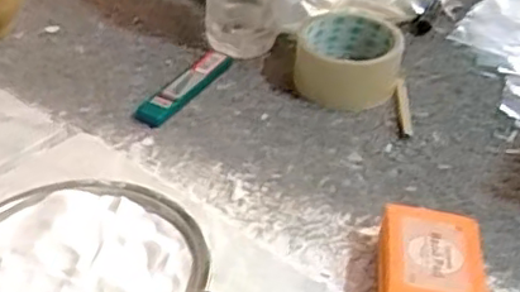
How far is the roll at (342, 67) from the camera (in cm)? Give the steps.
Opposite edges: (293, 60), (402, 60)
Actual size ≈ 9.5 cm
Size in pixels = 402 − 293 = 109 px
Focal length ≈ 740 px
Depth = focal length × actual size / size in pixels = 740 × 9.5 / 109 = 64.5 cm
